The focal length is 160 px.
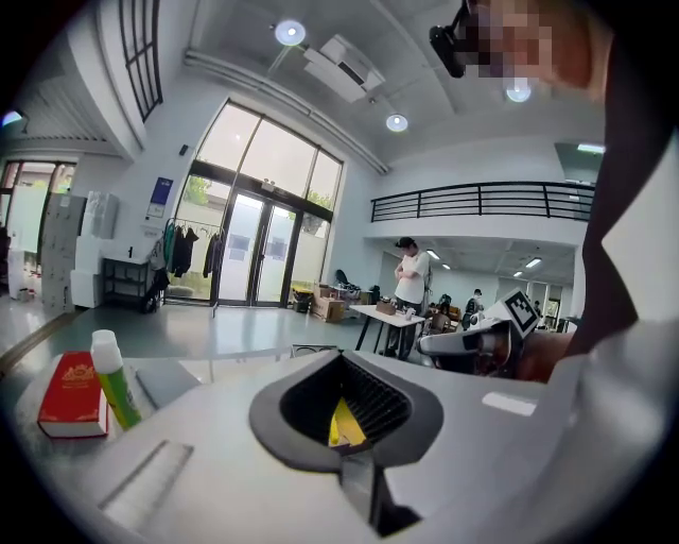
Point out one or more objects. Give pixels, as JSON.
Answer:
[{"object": "yellow tray", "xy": [346, 423]}]

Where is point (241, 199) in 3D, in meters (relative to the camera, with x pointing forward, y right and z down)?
(2.878, -2.029, -1.487)

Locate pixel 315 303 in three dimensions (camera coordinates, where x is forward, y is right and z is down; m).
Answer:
(3.812, -0.559, 0.803)

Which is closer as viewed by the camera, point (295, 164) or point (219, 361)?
point (219, 361)

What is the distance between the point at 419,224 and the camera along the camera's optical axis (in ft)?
12.140

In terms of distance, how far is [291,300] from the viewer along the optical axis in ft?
12.751

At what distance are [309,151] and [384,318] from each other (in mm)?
4527

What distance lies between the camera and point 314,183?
156.71 inches

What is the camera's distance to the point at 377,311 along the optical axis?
71.97 inches

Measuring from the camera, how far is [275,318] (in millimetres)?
3038

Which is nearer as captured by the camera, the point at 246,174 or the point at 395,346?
the point at 395,346

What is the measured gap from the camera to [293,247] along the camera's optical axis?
378.1 centimetres

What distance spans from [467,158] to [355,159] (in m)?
3.180

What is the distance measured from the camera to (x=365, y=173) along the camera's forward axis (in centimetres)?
470.3

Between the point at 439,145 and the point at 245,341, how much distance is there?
6.409 metres

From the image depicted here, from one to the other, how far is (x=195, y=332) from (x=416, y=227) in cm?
483.2

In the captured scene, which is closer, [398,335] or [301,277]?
[398,335]

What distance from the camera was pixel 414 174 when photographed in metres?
4.050
